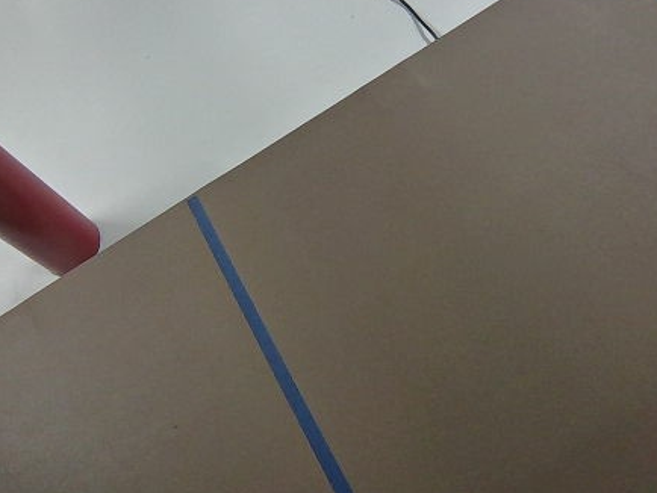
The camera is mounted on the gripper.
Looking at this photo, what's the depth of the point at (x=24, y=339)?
about 56.4 centimetres
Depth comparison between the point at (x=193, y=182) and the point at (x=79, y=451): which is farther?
the point at (x=193, y=182)
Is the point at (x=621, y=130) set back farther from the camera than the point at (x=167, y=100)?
no
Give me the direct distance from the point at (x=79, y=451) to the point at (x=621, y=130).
about 45.0 centimetres
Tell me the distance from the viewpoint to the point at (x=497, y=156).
about 51.9 centimetres
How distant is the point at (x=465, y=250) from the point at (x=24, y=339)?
about 35.2 centimetres
